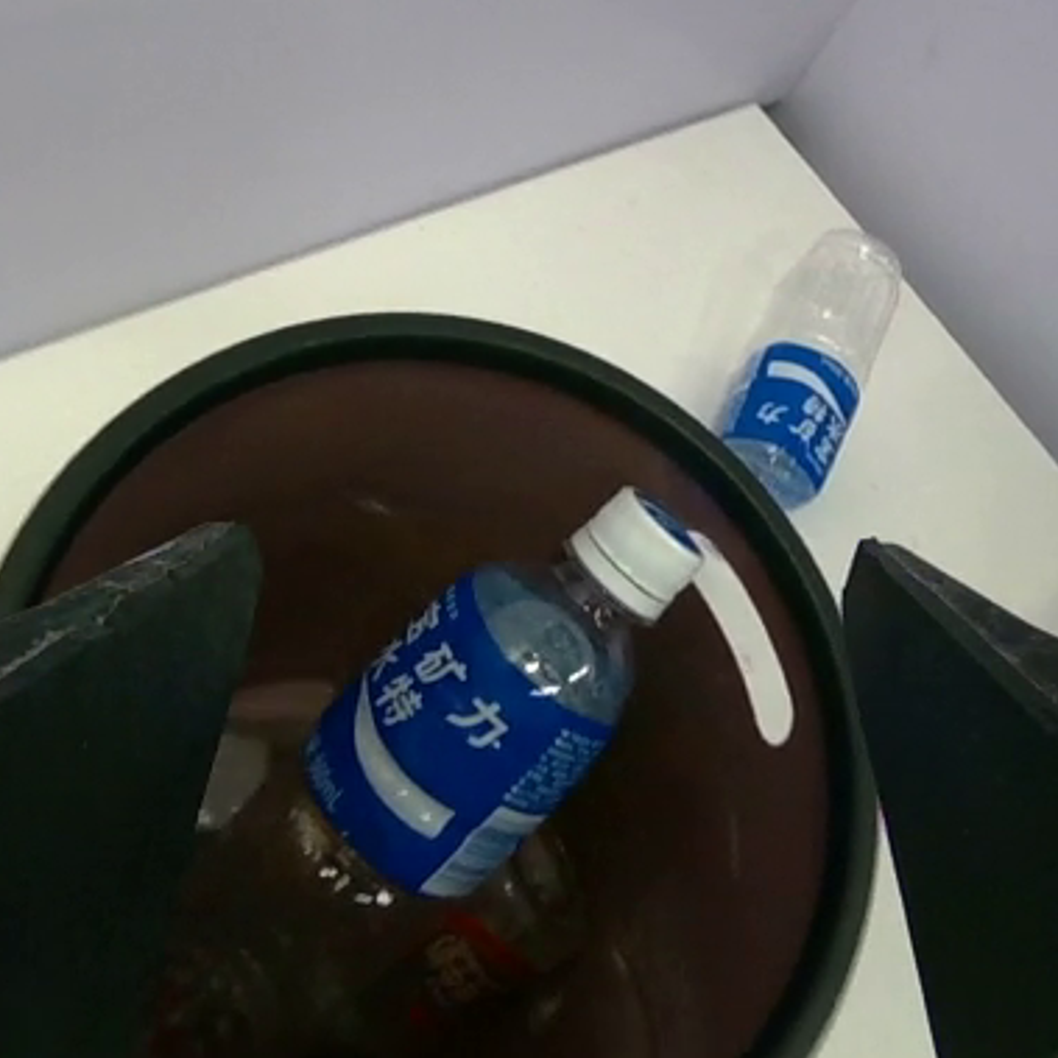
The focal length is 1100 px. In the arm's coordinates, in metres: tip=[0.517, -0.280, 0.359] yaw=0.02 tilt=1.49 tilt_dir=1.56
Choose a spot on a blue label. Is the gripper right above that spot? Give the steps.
Blue label: pixel (442, 755)
Spot straight below the gripper: (317, 859)
Gap right in the image ≈ 0.021 m
Gap up in the image ≈ 0.018 m
Image right, in the arm's axes = (cos(yaw), sin(yaw)) = (cos(0.02), sin(0.02)) = (1.000, 0.020)
Image up, in the arm's axes = (-sin(yaw), cos(yaw)) = (-0.020, 1.000)
Move = gap right × image right + gap up × image up = 0.021 × (1.000, 0.020) + 0.018 × (-0.020, 1.000) = (0.021, 0.018) m
Goal = tip + move = (0.517, -0.280) + (0.021, 0.018) = (0.538, -0.262) m
Distance to move = √(0.021² + 0.018²) = 0.028 m
Lined up (within 0.02 m)? 0.028 ≥ 0.02, so no
